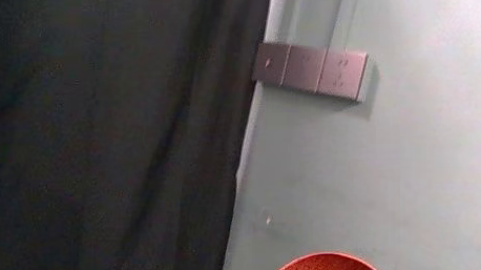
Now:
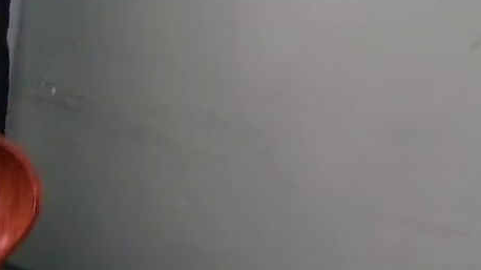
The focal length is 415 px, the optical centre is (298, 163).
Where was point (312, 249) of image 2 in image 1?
out of view
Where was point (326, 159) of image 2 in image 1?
out of view
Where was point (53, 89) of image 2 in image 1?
[268, 219]
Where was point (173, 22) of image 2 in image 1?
[385, 169]
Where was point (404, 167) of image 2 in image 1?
out of view
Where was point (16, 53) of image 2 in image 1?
[241, 185]
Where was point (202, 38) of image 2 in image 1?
[414, 186]
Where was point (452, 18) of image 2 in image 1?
out of view
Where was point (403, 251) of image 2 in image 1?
out of view
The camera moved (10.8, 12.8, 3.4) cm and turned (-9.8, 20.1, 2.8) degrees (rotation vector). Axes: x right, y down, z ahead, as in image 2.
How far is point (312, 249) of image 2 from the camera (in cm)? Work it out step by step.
Match in image 1: out of view, so can't triangulate
Depth ≈ 73.5 cm
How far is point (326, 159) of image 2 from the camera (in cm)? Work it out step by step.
Match in image 1: out of view, so can't triangulate
Depth ≈ 70.8 cm
